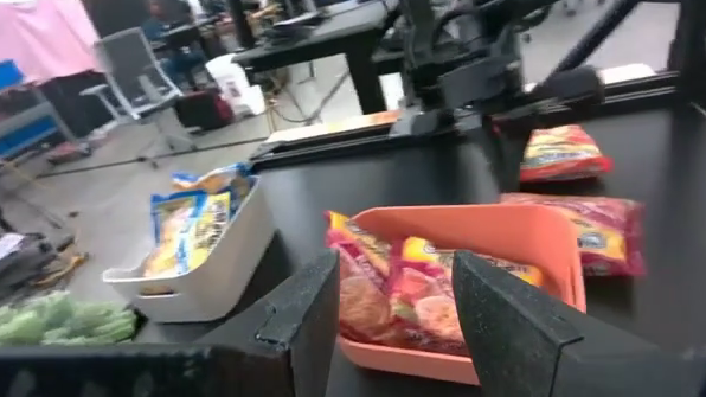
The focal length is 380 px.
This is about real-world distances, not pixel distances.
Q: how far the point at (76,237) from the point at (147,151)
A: About 56.9 inches.
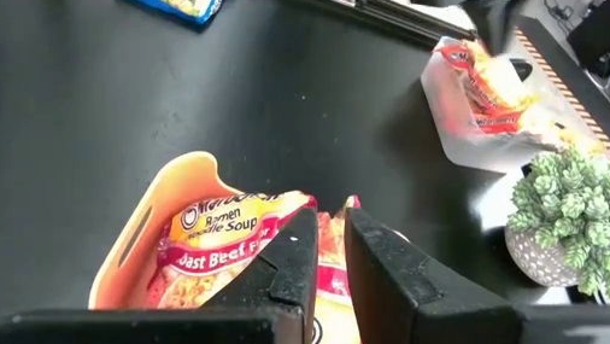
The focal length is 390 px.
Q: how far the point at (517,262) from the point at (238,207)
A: About 13.1 inches.
